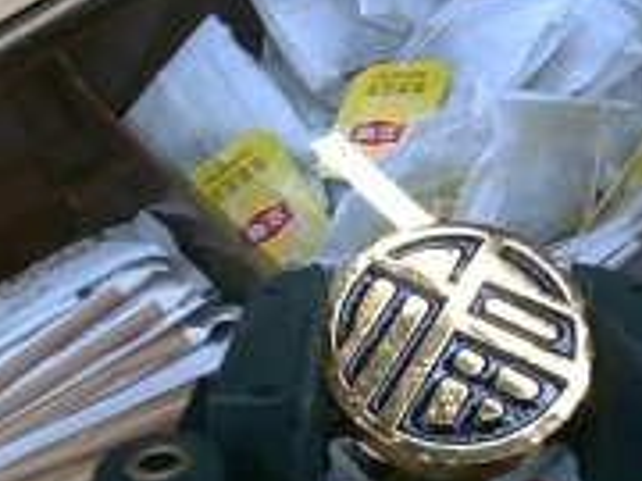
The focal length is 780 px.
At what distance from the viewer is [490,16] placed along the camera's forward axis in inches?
6.98

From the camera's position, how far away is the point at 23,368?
16.0 centimetres

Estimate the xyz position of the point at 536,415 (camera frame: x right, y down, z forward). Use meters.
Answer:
(0.024, 0.019, 0.082)

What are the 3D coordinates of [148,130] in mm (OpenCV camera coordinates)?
(-42, -27, 196)

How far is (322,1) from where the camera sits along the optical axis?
0.648ft

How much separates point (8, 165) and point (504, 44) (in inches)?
4.69

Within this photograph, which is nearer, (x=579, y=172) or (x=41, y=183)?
(x=579, y=172)

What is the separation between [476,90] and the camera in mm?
162

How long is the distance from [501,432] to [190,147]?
125 mm

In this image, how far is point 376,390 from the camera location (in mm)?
88

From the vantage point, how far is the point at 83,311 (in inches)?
6.48

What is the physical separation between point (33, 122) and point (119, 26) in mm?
30

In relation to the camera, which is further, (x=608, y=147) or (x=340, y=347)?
(x=608, y=147)

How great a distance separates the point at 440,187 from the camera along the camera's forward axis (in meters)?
0.15

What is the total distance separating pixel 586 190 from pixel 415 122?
4.0 cm

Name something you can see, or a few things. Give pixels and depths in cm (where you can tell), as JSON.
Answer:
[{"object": "tea bags", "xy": [465, 112], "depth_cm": 15.9}, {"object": "round gold medallion", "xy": [458, 347]}]

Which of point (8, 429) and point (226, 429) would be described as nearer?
point (226, 429)

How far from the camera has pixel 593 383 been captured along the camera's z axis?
3.37 inches
